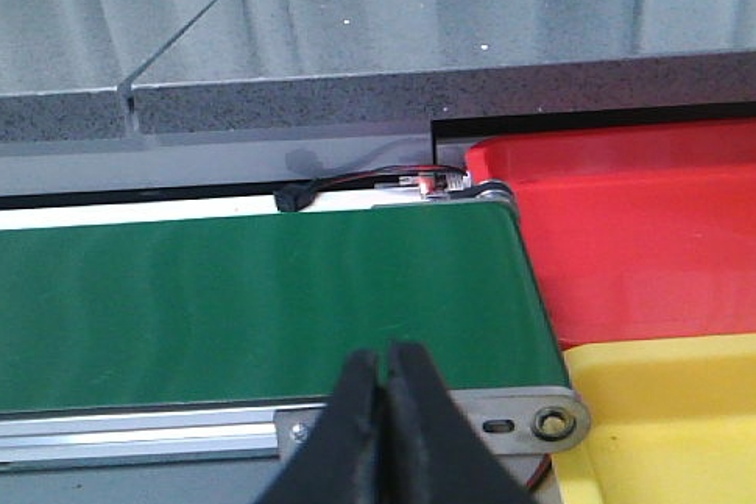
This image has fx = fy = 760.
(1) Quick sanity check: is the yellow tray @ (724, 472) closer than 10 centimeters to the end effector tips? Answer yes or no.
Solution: No.
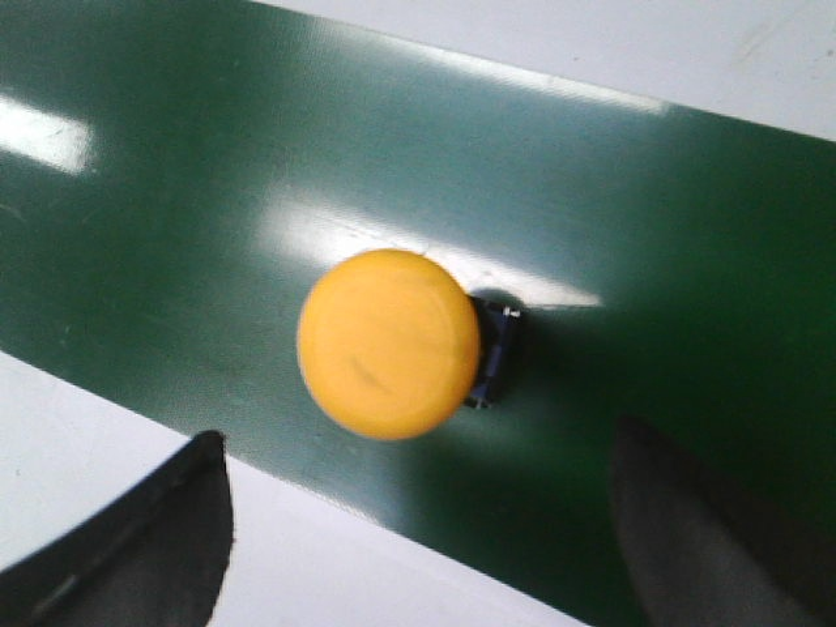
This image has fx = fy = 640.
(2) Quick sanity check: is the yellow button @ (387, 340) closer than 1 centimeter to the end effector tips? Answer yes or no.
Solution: No.
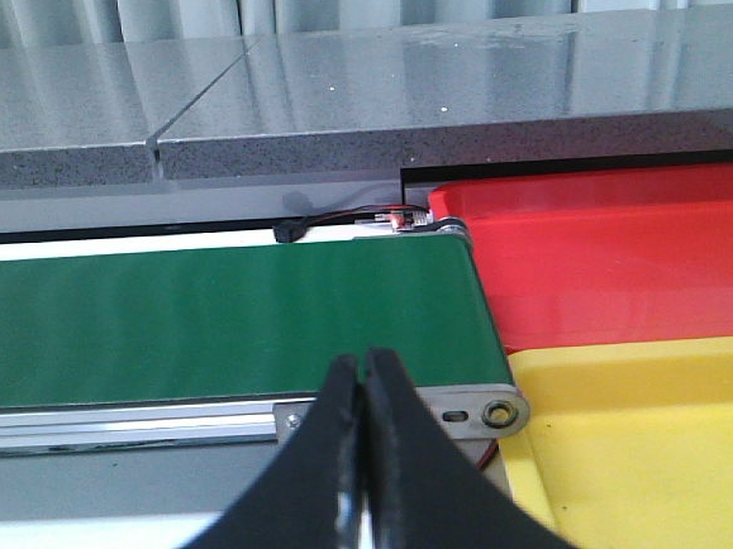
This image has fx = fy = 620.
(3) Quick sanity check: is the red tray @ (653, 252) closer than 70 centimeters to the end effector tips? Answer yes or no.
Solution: Yes.
